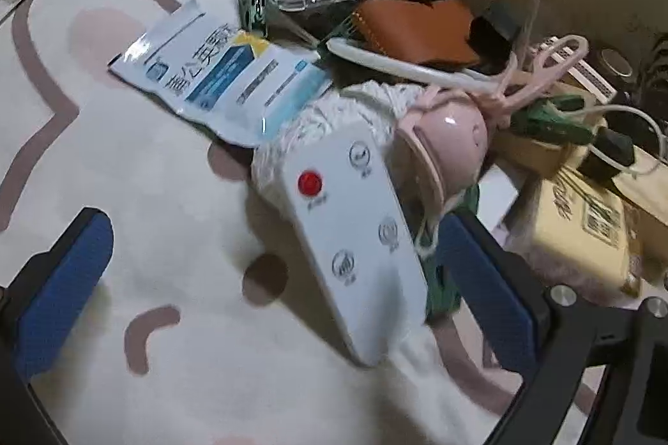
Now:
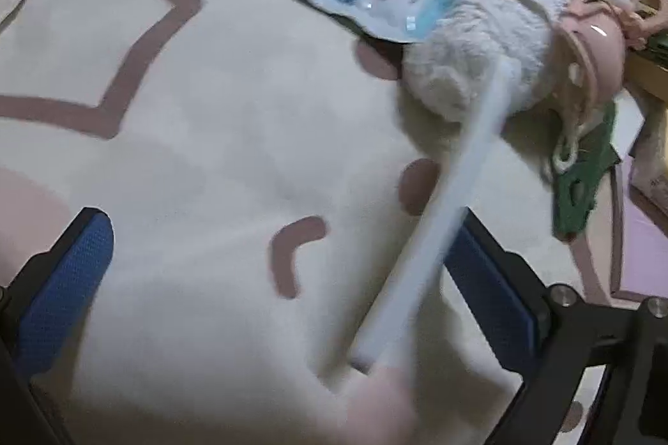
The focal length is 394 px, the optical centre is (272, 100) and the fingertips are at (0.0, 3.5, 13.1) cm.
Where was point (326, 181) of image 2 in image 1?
[178, 275]
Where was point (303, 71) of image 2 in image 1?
[160, 174]
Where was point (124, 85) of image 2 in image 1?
[12, 185]
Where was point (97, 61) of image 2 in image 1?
out of view
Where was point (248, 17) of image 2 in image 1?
[117, 124]
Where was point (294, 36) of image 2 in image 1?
[155, 142]
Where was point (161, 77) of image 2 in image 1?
[43, 178]
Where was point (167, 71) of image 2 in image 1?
[48, 172]
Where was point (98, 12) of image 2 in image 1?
out of view
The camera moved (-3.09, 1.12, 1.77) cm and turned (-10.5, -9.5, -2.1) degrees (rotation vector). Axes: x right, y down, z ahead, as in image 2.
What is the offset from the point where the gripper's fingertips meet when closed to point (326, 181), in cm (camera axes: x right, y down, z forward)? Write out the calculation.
Match in image 1: (178, 275)
Lens distortion: too large to triangulate
Estimated depth ≈ 12.4 cm
Right of the camera = (x - centre x) × depth / focal length = (326 - 272) × 12.4 / 394 = 1.7 cm
Down from the camera = (y - centre y) × depth / focal length = (181 - 100) × 12.4 / 394 = 2.5 cm
From the fingertips = (right, down, depth) - fingertips = (1.7, 2.5, 12.4) - (0.0, 3.5, 13.1) = (1.7, -1.0, -0.7) cm
Would closing now pinch that exact spot? maybe
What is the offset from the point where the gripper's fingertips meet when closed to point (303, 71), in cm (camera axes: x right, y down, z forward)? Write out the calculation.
Match in image 1: (160, 174)
Lens distortion: small
With the camera's turn undone = (160, 174) rotated by (10.5, 9.5, 2.1) degrees = (228, 97)
Disparity in x = 228 - 303 = -75 px
Pixels from centre = 228 - 272 = -44 px
Depth = (focal length × move right - pixels from centre × move ahead) / disparity = (394 × (-3.09) - (-44) × 1.77) / (-75) = (-1217.46 - (-77.88)) / (-75) = -1139.58 / (-75) = 15.2 cm
Right of the camera = (x - centre x) × depth / focal length = (303 - 272) × 15.2 / 394 = 1.2 cm
Down from the camera = (y - centre y) × depth / focal length = (71 - 100) × 15.2 / 394 = -1.1 cm
From the fingertips = (right, down, depth) - fingertips = (1.2, -1.1, 15.2) - (0.0, 3.5, 13.1) = (1.2, -4.6, 2.1) cm
Would closing now pinch that exact spot? no
